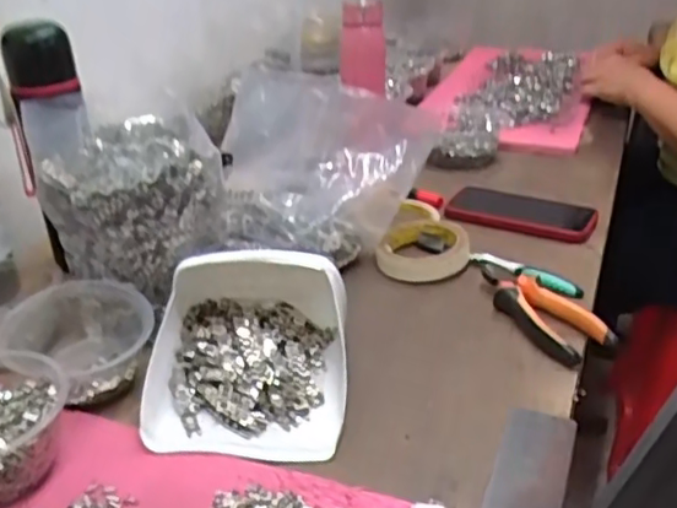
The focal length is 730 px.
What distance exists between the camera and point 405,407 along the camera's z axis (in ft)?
1.856

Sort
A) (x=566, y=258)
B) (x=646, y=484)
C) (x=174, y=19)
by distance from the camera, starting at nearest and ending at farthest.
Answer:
(x=566, y=258) < (x=646, y=484) < (x=174, y=19)

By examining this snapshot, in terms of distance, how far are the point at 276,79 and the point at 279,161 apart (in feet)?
0.306

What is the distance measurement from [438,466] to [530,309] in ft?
0.645

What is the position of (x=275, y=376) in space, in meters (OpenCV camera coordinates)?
(-0.050, 0.096, 0.571)

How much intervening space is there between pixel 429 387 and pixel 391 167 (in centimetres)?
25.0

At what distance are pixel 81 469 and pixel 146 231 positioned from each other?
7.73 inches

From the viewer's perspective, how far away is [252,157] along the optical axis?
809 mm

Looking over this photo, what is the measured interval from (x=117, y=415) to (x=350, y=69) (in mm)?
647

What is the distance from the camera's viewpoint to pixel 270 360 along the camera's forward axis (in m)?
0.583

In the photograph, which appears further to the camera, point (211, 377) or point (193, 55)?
point (193, 55)

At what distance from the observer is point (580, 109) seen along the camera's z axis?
126.4 cm

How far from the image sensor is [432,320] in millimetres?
671

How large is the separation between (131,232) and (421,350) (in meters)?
0.266

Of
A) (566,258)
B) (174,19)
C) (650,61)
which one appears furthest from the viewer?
(650,61)

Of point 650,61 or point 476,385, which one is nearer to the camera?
point 476,385

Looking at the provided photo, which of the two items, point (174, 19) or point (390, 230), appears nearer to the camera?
point (390, 230)

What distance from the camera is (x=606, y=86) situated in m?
1.195

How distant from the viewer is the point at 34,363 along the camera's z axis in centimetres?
52.7

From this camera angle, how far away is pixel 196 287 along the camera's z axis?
641 millimetres

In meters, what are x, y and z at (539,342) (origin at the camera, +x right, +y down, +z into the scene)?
(0.173, 0.077, 0.627)

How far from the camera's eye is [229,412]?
1.797 feet

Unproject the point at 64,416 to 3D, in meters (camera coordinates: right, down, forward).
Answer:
(-0.210, 0.124, 0.555)
